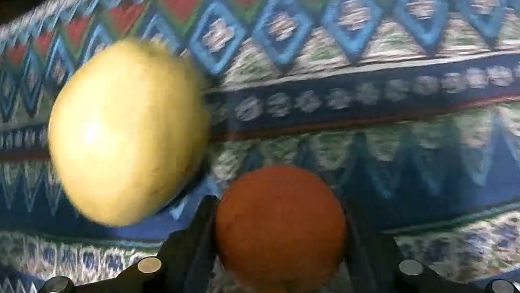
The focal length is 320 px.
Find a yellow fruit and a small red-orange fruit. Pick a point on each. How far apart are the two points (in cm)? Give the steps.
Yellow fruit: pixel (129, 120), depth ≈ 10.3 cm
Small red-orange fruit: pixel (280, 224), depth ≈ 9.1 cm
Gap across the image ≈ 6.0 cm
Depth gap = 10.3 - 9.1 = 1.2 cm
Total distance = sqrt(gap across the image^2 + depth gap^2) = sqrt(6.0^2 + 1.2^2) = 6.1 cm
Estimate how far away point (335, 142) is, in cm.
14.4
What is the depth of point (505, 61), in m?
0.132
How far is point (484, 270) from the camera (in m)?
0.110
